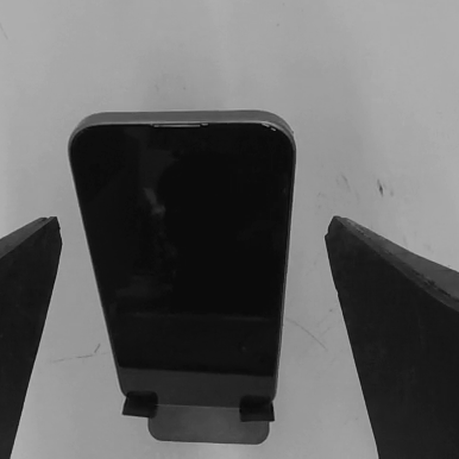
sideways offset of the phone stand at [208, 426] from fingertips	Right: 0.9 centimetres
